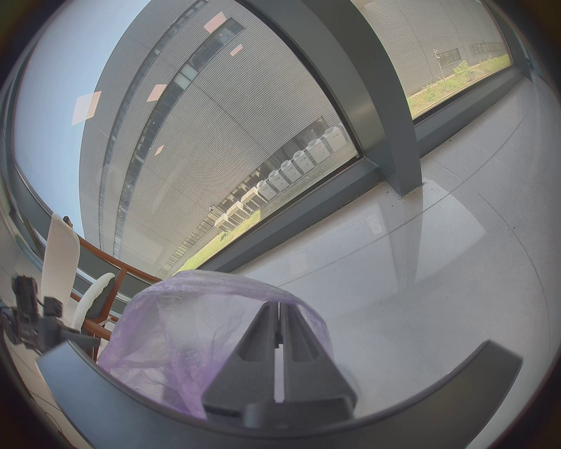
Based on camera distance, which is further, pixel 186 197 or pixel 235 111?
pixel 186 197

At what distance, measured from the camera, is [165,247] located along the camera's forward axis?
0.65m

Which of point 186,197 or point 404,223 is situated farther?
point 186,197

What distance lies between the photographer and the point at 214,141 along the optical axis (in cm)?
35.9

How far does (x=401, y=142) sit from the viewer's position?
19.9 centimetres

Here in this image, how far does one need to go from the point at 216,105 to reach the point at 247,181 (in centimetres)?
22.8

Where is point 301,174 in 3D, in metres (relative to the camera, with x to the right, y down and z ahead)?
(0.067, -0.150, 0.430)

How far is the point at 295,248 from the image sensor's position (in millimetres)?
435

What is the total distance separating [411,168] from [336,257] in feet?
0.82

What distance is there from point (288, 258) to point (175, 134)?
0.48 metres

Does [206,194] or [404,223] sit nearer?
[404,223]

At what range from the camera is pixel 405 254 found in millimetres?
231

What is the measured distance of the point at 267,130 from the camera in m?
0.35

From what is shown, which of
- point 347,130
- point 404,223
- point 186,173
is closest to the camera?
point 404,223

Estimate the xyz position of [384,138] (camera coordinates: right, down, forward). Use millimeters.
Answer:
(184, -151, 207)

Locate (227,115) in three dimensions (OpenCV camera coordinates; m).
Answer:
(-0.127, -0.274, 0.315)

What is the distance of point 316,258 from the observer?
0.37 meters

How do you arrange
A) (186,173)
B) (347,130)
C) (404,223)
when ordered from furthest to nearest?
1. (186,173)
2. (347,130)
3. (404,223)

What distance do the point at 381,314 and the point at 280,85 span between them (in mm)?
510

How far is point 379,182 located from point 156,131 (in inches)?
24.82

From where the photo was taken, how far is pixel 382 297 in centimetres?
22.2

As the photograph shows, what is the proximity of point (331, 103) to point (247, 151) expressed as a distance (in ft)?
0.81

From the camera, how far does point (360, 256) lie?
29.4 cm
